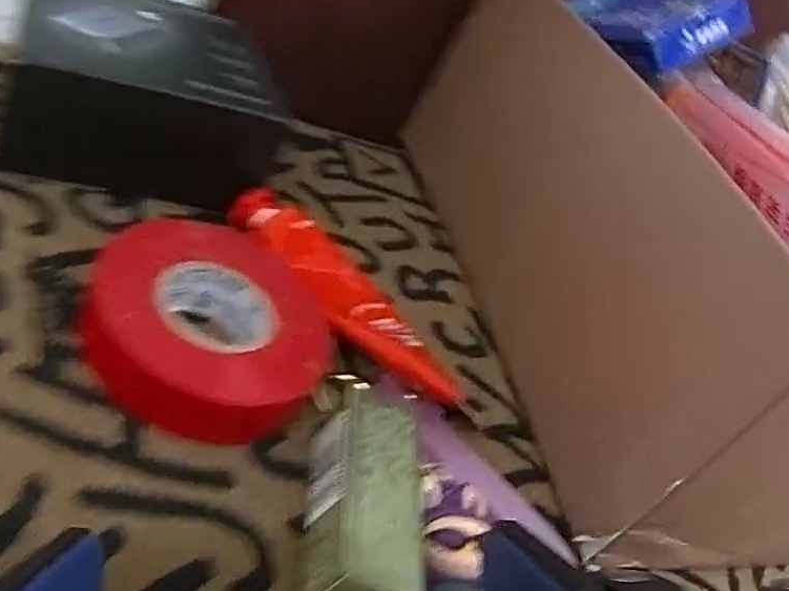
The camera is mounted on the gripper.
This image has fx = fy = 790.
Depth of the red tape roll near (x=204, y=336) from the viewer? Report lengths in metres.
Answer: 0.216 metres.
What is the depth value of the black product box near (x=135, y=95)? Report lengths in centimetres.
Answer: 24.6 centimetres.
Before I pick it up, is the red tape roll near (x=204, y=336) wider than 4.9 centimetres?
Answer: Yes.
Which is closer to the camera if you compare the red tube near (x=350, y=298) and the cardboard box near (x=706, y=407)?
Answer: The cardboard box.
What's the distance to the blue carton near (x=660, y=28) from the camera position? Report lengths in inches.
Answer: 9.8 inches.
